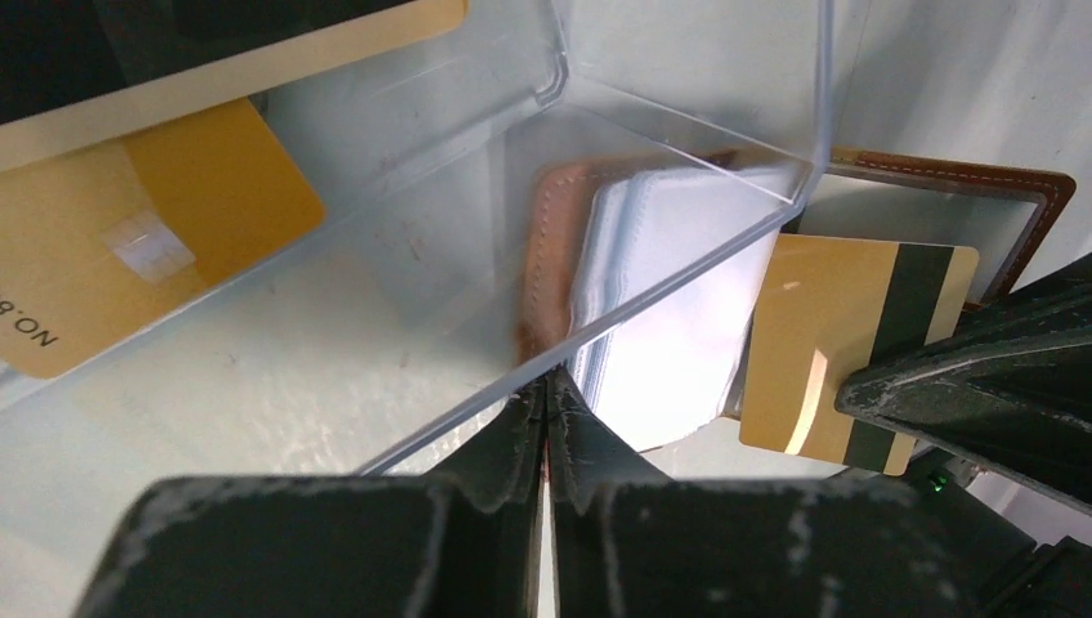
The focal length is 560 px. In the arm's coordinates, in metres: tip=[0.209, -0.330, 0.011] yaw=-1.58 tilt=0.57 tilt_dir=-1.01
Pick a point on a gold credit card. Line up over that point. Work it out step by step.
Gold credit card: at (146, 215)
Spot straight below the gripper: (535, 369)
Offset right in the picture ≈ -0.071 m
Offset up in the picture ≈ 0.063 m
Picture right, in the arm's axes = (cos(yaw), sin(yaw)) = (cos(-1.58), sin(-1.58)) = (-0.009, -1.000)
Picture up, in the arm's axes = (-sin(yaw), cos(yaw)) = (1.000, -0.009)
Move = offset right × picture right + offset up × picture up = -0.071 × (-0.009, -1.000) + 0.063 × (1.000, -0.009) = (0.064, 0.070) m
Target = tip + move = (0.209, -0.330) + (0.064, 0.070) = (0.273, -0.260) m
Length of the move = √(0.064² + 0.070²) = 0.095 m
Lined up already (within 0.02 m)? 0.095 ≥ 0.02, so no
